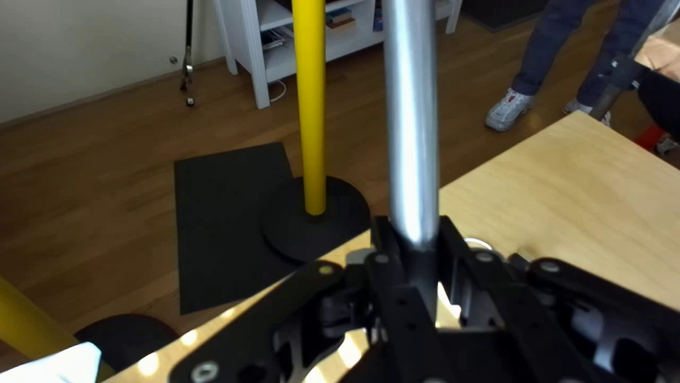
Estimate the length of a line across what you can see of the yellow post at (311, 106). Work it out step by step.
True size ≈ 6.1 cm
Edge pixels: (298, 108), (325, 106)
Size in the image = √((325 − 298)² + (108 − 106)²) = 27 px
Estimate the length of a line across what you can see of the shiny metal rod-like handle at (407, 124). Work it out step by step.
True size ≈ 1.8 cm
Edge pixels: (387, 125), (437, 124)
Size in the image = √((437 − 387)² + (125 − 124)²) = 50 px
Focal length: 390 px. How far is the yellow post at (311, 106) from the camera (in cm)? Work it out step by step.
Distance = focal length × true size / size in the image = 390 × 6.1 / 27 = 88.1 cm
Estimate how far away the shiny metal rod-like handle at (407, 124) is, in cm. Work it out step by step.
Distance = focal length × true size / size in the image = 390 × 1.8 / 50 = 14.0 cm
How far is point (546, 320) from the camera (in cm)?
9.1
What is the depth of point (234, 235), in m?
1.226
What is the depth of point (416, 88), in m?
0.136
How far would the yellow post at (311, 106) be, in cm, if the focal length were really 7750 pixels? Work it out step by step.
Distance = focal length × true size / size in the image = 7750 × 6.1 / 27 = 1750.9 cm
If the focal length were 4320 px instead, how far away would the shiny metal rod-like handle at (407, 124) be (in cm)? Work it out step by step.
Distance = focal length × true size / size in the image = 4320 × 1.8 / 50 = 155.5 cm
